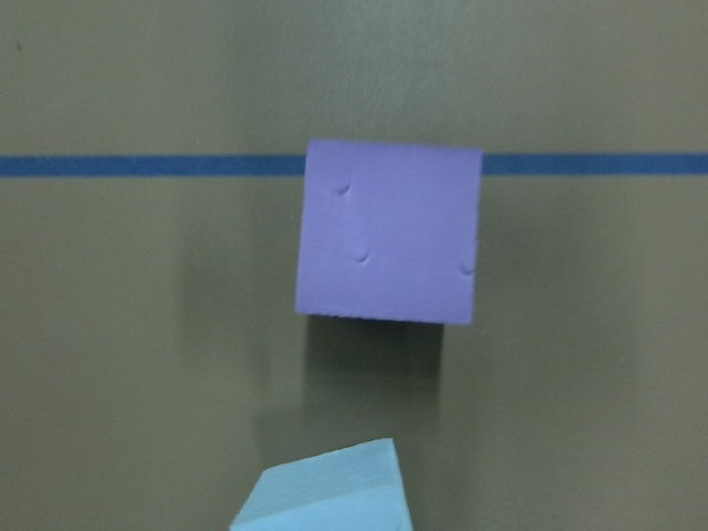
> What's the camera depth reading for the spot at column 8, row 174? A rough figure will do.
~24 cm
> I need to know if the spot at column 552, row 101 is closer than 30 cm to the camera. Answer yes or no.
yes
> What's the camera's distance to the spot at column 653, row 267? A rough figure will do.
~23 cm
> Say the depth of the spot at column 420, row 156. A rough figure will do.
~18 cm
